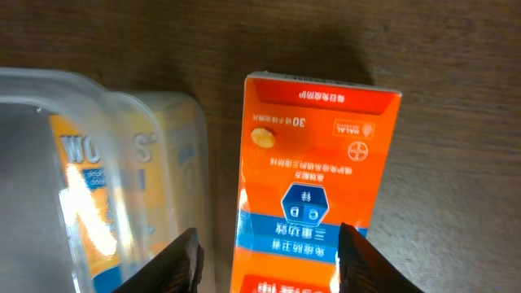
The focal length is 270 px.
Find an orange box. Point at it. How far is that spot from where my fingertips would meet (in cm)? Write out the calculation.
Where the fingertips would meet: at (257, 242), depth ≈ 9.5 cm
Orange box: at (319, 121), depth ≈ 11.7 cm
Forward = object depth - fingertip depth = 11.7 - 9.5 = 2.2 cm
Right of the fingertips ≈ 2.7 cm
Down from the fingertips ≈ -4.5 cm
Total distance = sqrt(forward^2 + right^2 + down^2) = sqrt(2.2^2 + 2.7^2 + (-4.5)^2) = 5.7 cm
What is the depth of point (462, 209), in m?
0.16
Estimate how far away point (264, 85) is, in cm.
11.7
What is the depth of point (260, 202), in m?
0.13
